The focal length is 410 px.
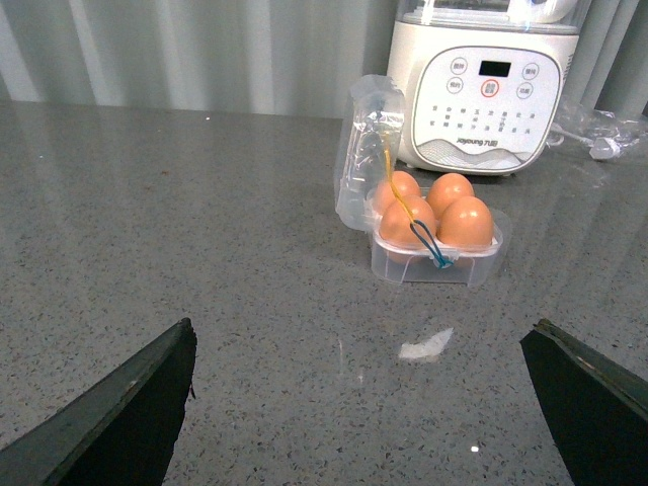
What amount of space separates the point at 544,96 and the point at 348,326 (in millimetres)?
347

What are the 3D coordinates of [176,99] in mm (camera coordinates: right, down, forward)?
(-266, -270, 728)

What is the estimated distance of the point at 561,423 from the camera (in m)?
0.088

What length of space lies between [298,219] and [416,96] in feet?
0.636

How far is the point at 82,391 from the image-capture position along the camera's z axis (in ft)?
0.734

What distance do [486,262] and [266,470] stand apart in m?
0.214

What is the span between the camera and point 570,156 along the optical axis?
2.048ft

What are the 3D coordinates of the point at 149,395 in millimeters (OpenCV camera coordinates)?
(-33, 28, 77)

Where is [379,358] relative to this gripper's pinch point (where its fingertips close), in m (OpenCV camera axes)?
(0.026, 0.047, 0.151)

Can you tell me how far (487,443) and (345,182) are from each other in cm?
18.7

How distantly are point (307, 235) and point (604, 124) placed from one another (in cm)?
52.8

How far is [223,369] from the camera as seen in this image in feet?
0.789

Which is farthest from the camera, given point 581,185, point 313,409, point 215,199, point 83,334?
point 581,185

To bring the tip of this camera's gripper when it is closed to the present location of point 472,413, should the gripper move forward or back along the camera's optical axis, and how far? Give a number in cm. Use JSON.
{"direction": "forward", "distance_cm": 12.1}

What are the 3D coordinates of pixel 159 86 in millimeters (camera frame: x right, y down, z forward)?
(-293, -290, 716)

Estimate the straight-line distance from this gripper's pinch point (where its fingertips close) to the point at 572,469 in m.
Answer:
0.054

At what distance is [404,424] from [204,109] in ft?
2.234

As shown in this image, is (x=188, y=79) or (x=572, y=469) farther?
(x=188, y=79)

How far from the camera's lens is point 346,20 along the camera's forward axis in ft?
2.144

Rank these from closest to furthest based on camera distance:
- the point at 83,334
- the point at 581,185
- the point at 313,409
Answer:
the point at 313,409
the point at 83,334
the point at 581,185

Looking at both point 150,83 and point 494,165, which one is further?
point 150,83

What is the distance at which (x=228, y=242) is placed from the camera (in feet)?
1.177

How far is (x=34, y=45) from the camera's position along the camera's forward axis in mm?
686

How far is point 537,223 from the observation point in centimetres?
42.3

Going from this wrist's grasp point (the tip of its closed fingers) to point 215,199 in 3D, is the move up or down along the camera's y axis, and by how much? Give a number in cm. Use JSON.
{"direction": "up", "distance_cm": 7.4}

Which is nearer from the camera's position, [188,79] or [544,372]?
[544,372]

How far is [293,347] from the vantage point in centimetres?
25.7
